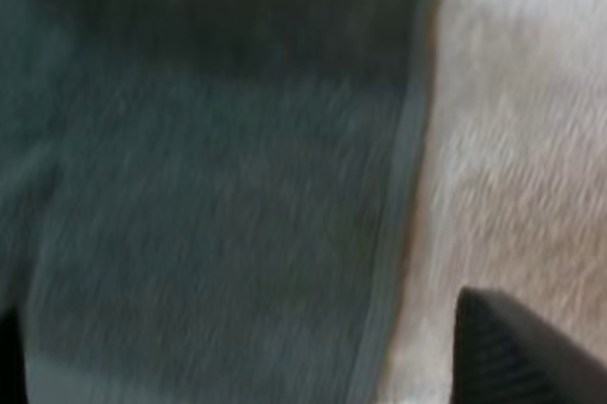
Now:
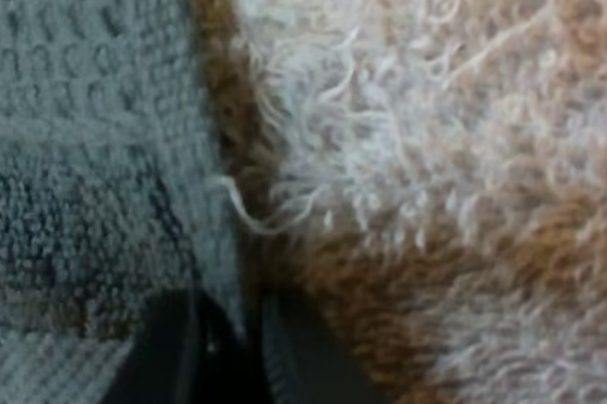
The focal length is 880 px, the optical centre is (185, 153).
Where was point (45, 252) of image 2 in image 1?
out of view
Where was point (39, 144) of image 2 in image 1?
out of view
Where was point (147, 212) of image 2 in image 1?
out of view
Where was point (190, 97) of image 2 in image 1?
out of view
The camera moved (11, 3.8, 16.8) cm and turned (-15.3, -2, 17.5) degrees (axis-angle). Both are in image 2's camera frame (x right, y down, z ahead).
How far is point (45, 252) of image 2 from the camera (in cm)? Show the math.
In image 1: out of view, so can't triangulate
Depth by eye ≈ 13.3 cm
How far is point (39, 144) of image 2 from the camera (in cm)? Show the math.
In image 1: out of view, so can't triangulate
Depth by eye ≈ 12.7 cm
